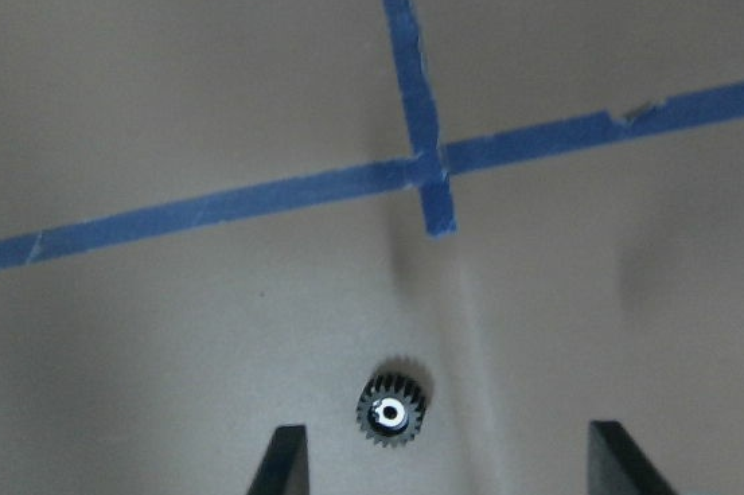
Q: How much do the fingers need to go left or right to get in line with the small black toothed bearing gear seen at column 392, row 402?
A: Just about 1.4cm to the left.
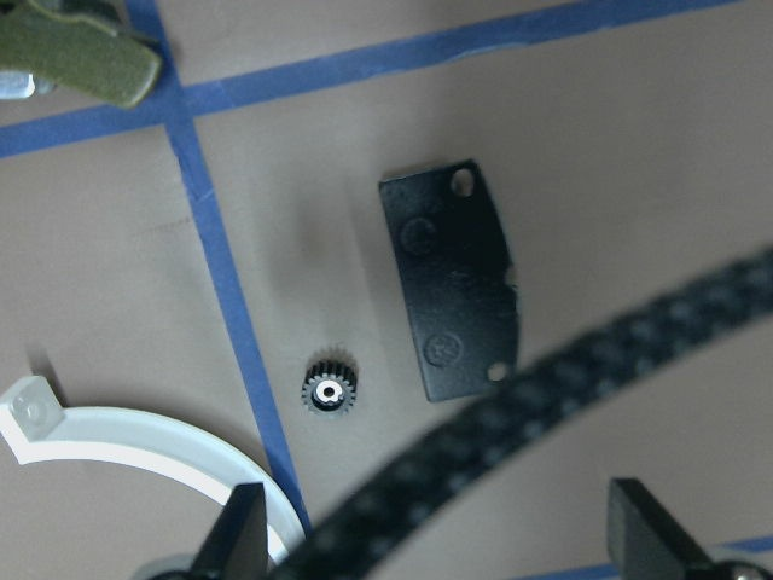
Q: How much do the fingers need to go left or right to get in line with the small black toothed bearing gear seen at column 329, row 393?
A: Just about 3.7cm to the left.
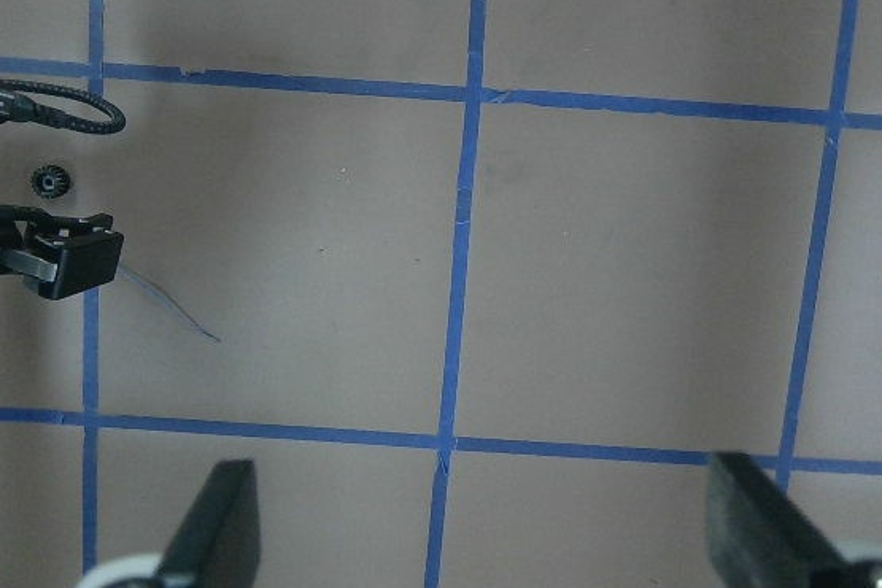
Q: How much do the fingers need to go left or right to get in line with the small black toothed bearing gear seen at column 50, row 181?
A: Just about 25.7cm to the left.
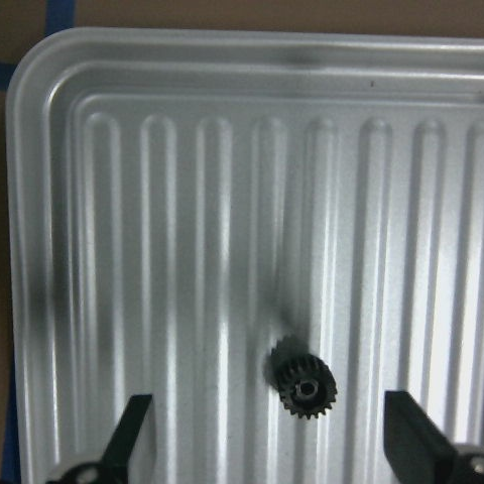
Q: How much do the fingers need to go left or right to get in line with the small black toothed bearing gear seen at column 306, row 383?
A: Just about 1.6cm to the right.
